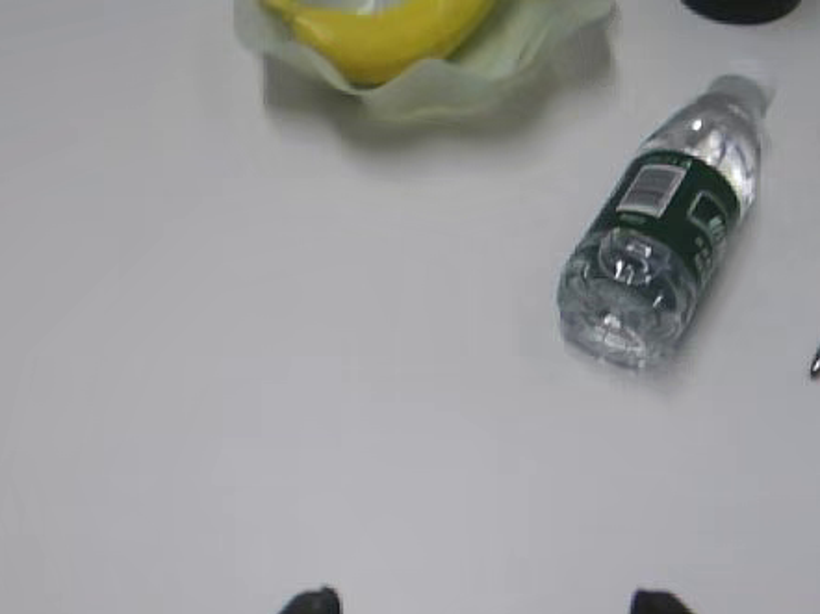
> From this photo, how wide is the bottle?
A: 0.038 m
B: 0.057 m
B
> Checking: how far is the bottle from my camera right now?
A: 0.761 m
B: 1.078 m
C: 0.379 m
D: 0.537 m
C
